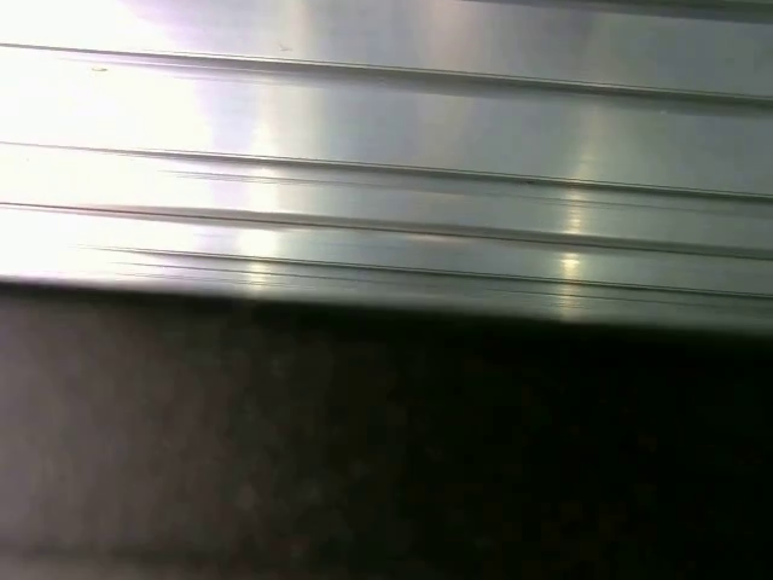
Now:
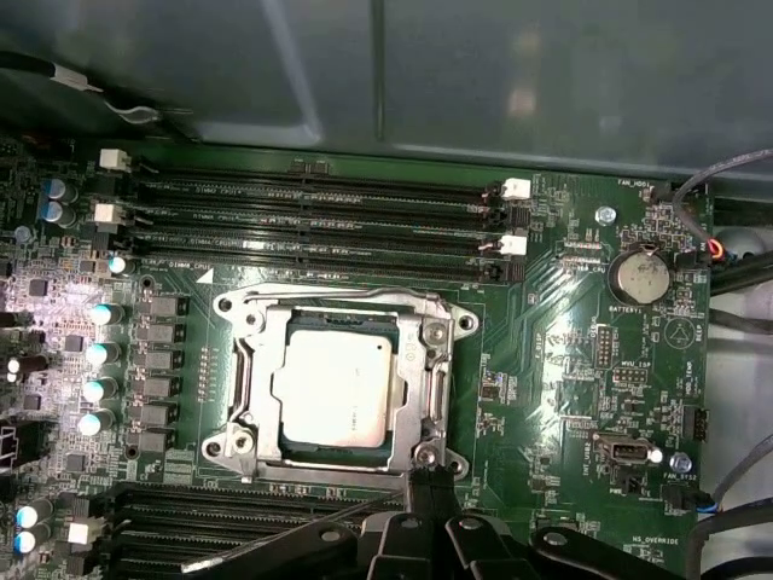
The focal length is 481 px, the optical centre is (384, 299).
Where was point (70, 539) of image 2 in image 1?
out of view
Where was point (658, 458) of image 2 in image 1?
out of view
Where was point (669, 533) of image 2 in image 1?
out of view
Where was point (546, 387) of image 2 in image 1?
out of view
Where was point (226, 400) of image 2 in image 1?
out of view
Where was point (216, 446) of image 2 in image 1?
out of view
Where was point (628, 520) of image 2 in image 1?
out of view
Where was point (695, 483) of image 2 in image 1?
out of view
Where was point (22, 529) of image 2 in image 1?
out of view
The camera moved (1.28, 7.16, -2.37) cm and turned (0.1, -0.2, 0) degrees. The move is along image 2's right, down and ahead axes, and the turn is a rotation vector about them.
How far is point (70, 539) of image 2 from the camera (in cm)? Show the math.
Match in image 1: out of view, so can't triangulate
Depth: about 16.6 cm
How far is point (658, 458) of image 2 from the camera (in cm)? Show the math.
Match in image 1: out of view, so can't triangulate
Depth: about 17.4 cm
